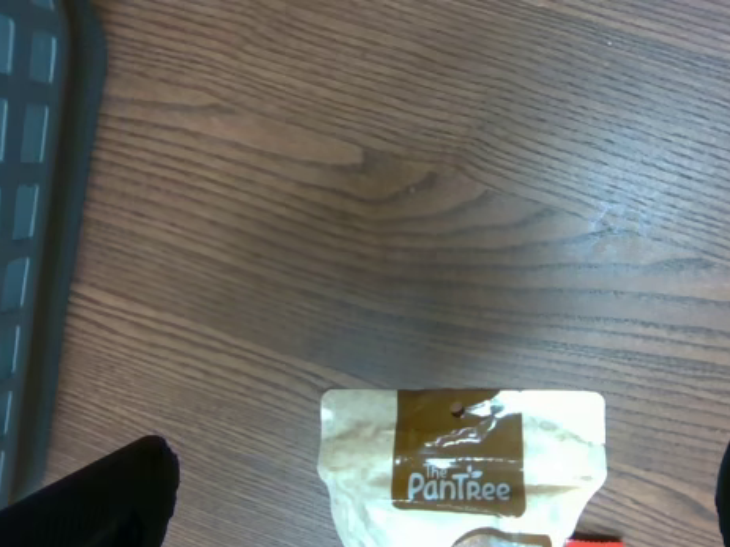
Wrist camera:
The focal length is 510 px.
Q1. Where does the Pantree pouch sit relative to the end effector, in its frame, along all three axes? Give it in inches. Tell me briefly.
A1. Estimate: 1 inch right, 5 inches down and 5 inches forward.

